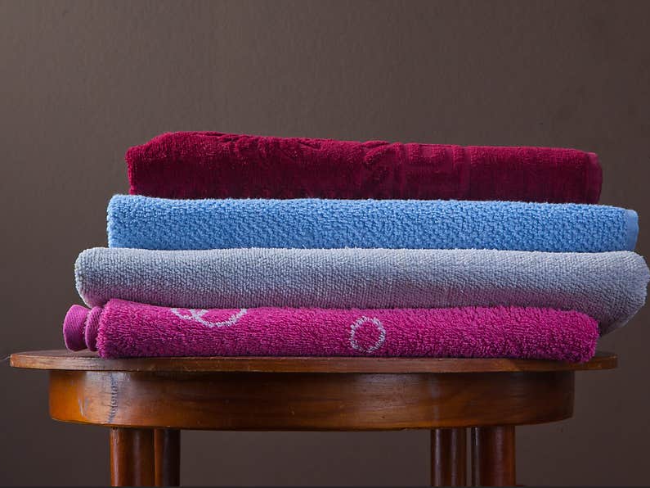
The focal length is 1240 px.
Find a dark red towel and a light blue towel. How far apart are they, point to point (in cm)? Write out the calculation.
Dark red towel: pixel (355, 171), depth ≈ 87.9 cm
Light blue towel: pixel (369, 223), depth ≈ 85.1 cm
Gap across the image ≈ 3.9 cm
Depth gap = 87.9 - 85.1 = 2.8 cm
Straight-line distance = √(gap across the image² + depth gap²) = √(3.9² + 2.8²) = 4.8 cm
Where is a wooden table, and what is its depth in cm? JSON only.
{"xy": [309, 404], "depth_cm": 77.1}
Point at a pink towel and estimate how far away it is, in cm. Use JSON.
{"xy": [333, 332], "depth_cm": 79.1}
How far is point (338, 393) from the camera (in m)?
0.77
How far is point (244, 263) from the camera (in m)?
0.82
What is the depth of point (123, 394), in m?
0.79
